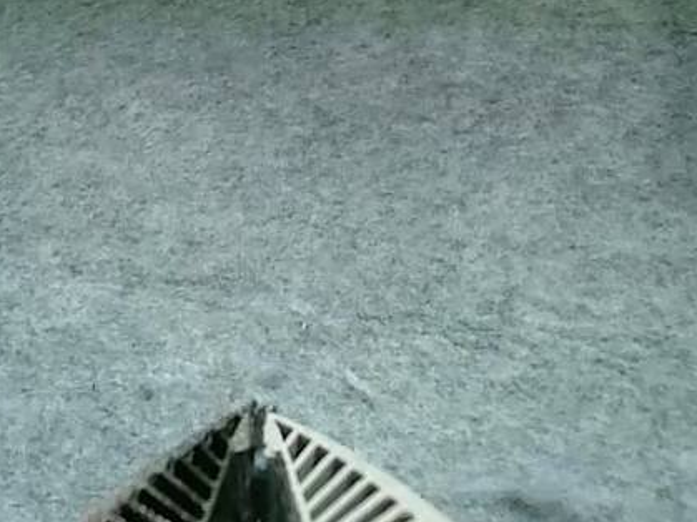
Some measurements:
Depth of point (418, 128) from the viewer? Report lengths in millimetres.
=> Depth: 281 millimeters.
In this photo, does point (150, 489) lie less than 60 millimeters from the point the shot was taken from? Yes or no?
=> No.
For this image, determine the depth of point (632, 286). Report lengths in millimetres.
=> Around 232 millimeters.
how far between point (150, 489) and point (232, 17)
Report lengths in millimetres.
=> Somewhere around 272 millimeters.
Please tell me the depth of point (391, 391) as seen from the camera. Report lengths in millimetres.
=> Point (391, 391) sits about 218 millimeters away.
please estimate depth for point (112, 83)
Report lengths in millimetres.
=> About 316 millimeters from the camera.
